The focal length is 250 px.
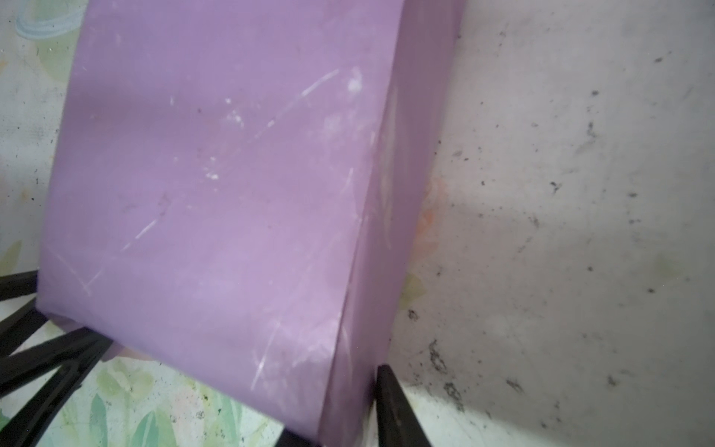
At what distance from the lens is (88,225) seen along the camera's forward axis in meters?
0.09

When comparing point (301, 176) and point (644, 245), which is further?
point (644, 245)

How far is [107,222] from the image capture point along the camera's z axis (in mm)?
88

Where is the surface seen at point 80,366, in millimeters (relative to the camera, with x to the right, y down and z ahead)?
(-119, 53, 110)

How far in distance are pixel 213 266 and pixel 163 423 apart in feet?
0.61

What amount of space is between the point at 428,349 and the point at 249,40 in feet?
0.45

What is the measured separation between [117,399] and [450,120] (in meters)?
0.30

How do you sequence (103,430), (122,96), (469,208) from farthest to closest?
(103,430) > (469,208) > (122,96)

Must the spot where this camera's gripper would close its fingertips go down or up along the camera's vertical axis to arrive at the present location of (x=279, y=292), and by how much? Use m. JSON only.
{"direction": "up", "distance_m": 0.037}

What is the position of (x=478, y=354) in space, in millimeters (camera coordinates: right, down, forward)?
(60, 52, 118)

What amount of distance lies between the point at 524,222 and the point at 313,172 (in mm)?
104

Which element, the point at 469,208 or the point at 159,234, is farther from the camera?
the point at 469,208

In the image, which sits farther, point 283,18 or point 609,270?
point 609,270

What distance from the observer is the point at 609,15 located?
0.11 m

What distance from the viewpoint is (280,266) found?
0.06 metres

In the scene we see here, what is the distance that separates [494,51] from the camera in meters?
0.12

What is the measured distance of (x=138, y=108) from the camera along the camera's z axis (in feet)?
0.28

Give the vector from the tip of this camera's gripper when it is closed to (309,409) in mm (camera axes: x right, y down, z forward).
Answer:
(-9, -13, -36)

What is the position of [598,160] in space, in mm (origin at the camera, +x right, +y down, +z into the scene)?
(107, -31, 108)

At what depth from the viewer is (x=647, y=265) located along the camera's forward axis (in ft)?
0.33

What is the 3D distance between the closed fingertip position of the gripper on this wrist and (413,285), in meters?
0.06

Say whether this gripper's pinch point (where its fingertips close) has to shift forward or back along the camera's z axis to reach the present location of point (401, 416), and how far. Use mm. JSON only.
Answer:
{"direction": "back", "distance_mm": 26}

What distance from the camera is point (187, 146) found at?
0.08 m

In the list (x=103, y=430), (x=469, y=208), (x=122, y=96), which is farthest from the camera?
(x=103, y=430)

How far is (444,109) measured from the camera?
129 millimetres

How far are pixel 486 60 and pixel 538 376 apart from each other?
14.1 cm

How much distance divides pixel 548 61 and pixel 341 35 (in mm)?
112
